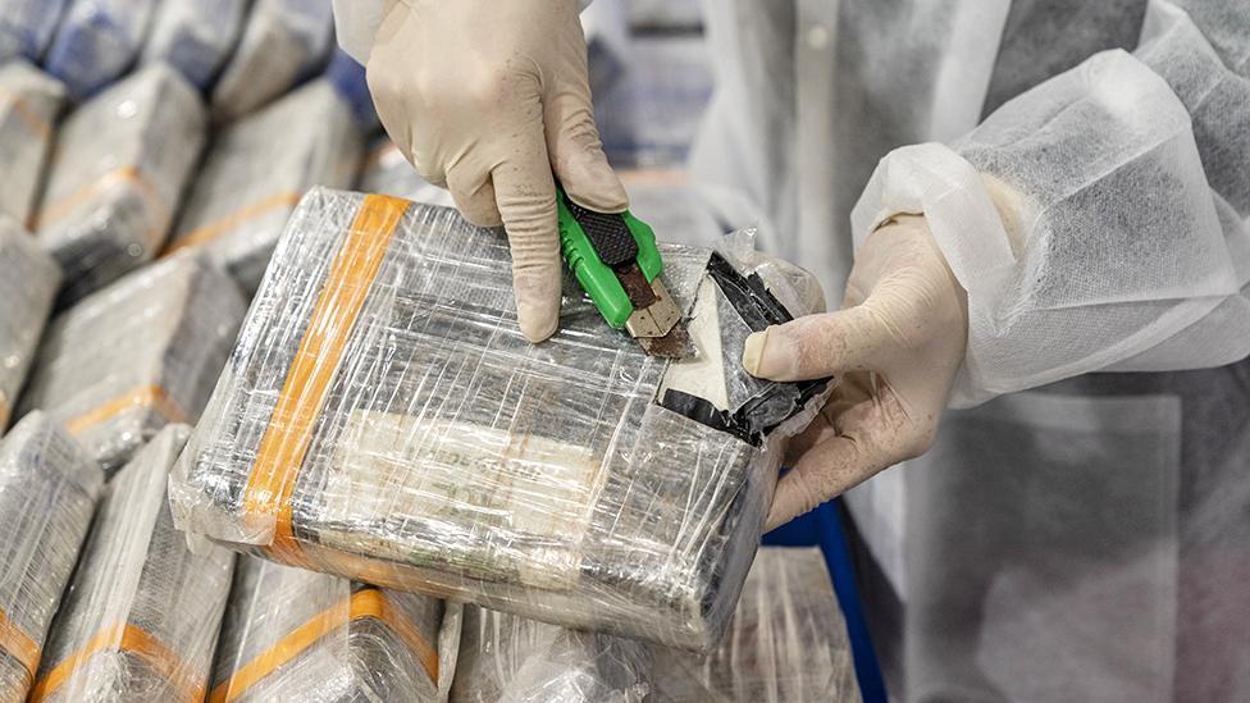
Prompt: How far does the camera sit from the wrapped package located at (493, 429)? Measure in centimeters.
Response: around 56.5 centimeters

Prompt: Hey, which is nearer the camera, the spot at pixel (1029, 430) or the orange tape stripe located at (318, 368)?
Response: the orange tape stripe located at (318, 368)

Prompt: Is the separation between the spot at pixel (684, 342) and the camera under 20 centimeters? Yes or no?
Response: no

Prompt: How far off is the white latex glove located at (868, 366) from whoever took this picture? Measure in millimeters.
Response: around 591 millimeters

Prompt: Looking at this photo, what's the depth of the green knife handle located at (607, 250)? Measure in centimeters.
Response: around 58.0 centimeters

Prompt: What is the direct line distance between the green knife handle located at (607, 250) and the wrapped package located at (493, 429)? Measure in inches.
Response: around 3.1 inches

